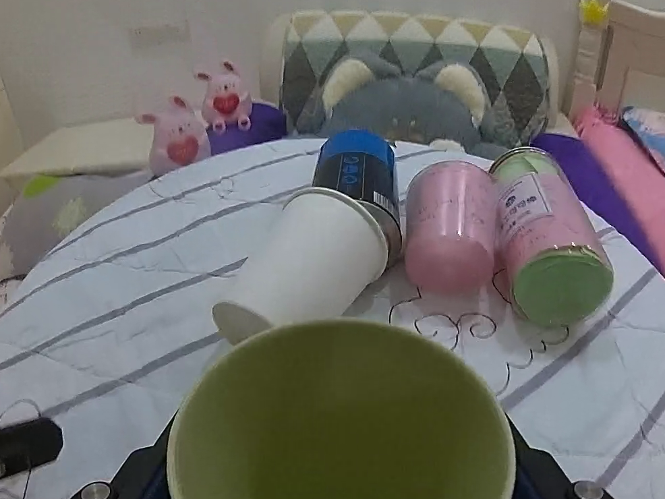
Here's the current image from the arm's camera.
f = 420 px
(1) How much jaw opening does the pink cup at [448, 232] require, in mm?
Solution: 56mm
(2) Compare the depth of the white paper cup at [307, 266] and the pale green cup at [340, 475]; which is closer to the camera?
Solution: Should be the pale green cup.
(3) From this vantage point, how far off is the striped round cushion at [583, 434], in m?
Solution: The striped round cushion at [583, 434] sits about 0.186m away.
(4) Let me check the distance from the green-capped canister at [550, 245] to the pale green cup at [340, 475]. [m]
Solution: About 0.163m.
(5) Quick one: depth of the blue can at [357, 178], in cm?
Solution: 25.8cm or so.
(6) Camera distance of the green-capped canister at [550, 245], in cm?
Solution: About 20.9cm.
